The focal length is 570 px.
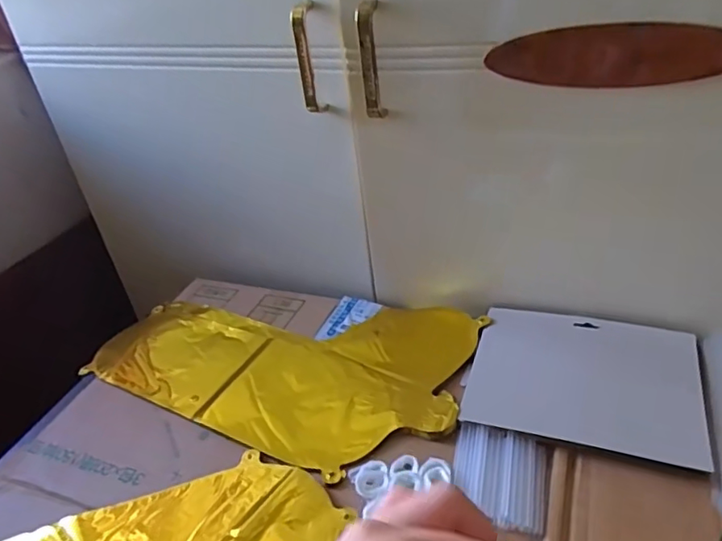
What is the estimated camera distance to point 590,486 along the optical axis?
1.474ft

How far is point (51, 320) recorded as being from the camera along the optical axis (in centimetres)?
98.3

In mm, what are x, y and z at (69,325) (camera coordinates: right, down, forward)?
(-513, 97, 1007)

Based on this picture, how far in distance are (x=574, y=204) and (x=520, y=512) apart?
13.78 inches

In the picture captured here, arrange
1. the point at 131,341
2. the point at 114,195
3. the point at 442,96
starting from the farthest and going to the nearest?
the point at 114,195 > the point at 131,341 > the point at 442,96

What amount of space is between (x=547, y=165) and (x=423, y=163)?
136 mm

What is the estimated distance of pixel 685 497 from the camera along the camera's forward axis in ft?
1.420

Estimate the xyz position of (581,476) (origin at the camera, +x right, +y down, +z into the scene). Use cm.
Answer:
(17.6, 16.5, 45.7)

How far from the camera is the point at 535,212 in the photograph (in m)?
0.656

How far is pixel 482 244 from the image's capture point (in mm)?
661

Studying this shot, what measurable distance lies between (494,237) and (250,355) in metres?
0.306

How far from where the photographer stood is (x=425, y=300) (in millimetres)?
666

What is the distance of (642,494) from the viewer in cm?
43.9

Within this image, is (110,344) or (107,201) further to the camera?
(107,201)

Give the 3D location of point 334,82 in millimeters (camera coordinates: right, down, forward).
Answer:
(-26, -188, 572)

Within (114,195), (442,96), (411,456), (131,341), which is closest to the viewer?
(411,456)

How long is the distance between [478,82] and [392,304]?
0.260 meters

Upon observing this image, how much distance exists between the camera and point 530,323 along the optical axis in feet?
1.985

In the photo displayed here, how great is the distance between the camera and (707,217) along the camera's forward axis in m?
0.600

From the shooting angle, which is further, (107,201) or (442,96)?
(107,201)

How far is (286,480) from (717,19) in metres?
0.685

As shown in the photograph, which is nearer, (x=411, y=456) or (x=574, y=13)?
(x=411, y=456)

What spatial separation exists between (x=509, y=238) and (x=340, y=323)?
8.61 inches
